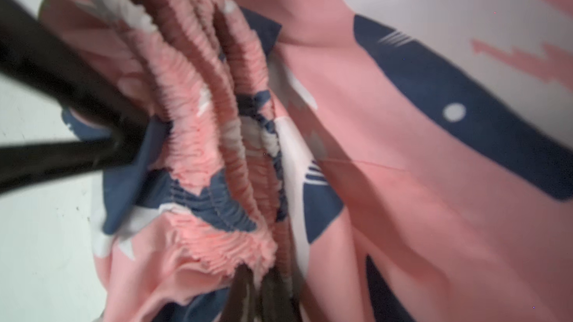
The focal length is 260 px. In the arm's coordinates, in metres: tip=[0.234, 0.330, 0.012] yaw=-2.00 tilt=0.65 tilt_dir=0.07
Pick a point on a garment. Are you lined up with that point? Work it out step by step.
Garment: pixel (444, 7)
Where the gripper would land, going straight down: (257, 270)
Gap right in the image ~ 0.065 m
Gap up in the image ~ 0.088 m
Image right, in the arm's axes = (cos(yaw), sin(yaw)) = (cos(-2.00), sin(-2.00)) = (-0.416, -0.909)
Image up, in the arm's axes = (-sin(yaw), cos(yaw)) = (0.909, -0.416)
Move = gap right * image right + gap up * image up = 0.065 * (-0.416, -0.909) + 0.088 * (0.909, -0.416) = (0.053, -0.096) m
New position = tip + move = (0.234, 0.330) + (0.053, -0.096) = (0.287, 0.234) m
Distance to move = sqrt(0.053**2 + (-0.096)**2) = 0.110 m
Lined up (within 0.02 m)? 0.110 >= 0.02, so no
